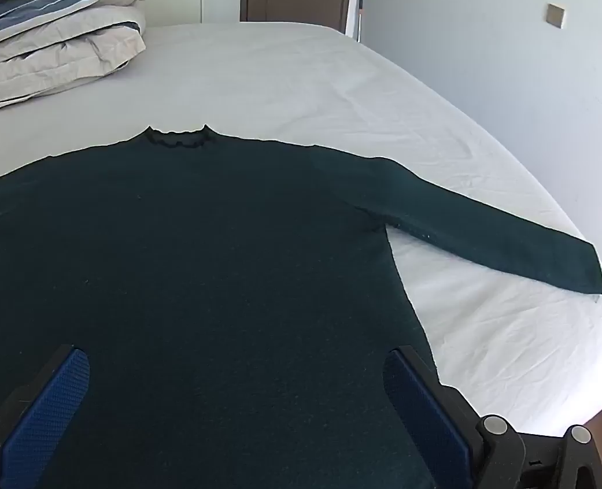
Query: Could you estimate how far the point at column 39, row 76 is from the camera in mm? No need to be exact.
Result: Roughly 629 mm
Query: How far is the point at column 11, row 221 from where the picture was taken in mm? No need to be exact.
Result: Roughly 336 mm
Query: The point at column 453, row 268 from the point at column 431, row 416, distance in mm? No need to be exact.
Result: Roughly 358 mm
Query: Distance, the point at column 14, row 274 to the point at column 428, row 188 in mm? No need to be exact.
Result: Roughly 544 mm
